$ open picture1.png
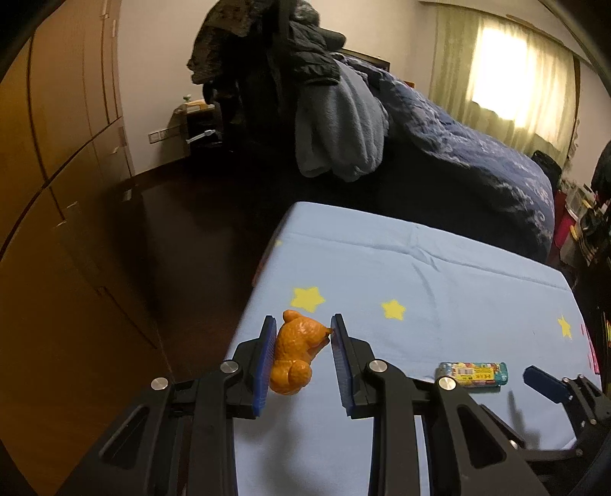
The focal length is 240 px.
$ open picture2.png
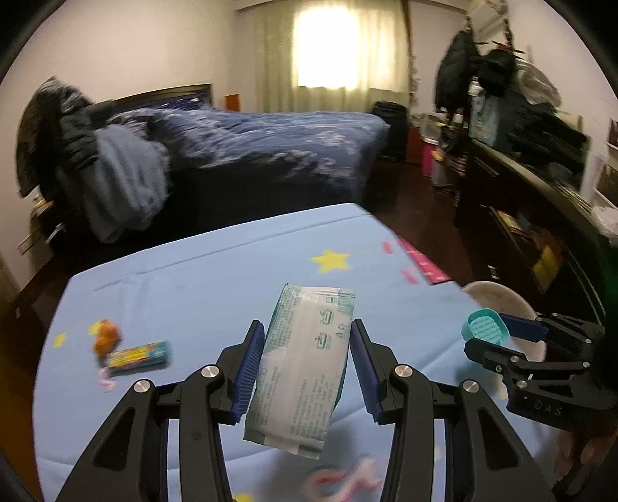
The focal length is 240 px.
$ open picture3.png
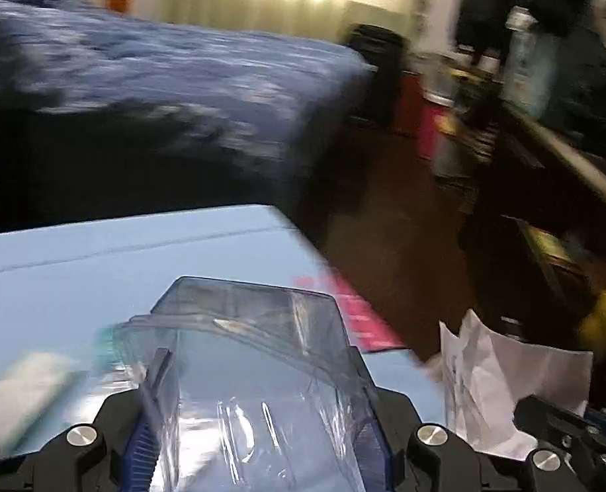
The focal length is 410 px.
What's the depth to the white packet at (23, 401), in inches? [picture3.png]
Roughly 7.3 inches.
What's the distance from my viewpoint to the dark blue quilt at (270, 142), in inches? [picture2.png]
25.5 inches.
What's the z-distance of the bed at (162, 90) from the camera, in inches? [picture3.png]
The camera is 25.8 inches from the bed at (162, 90).
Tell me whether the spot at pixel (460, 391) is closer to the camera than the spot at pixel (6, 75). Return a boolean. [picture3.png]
True
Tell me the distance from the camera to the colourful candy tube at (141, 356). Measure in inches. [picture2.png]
I'd say 6.8 inches.
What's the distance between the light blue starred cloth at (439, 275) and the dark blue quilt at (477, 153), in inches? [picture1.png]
Around 24.0 inches.
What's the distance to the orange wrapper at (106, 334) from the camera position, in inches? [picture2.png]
Its depth is about 7.0 inches.
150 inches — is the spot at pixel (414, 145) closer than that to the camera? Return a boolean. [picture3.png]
True
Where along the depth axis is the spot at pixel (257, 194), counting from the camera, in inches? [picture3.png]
It's roughly 25.1 inches from the lens.
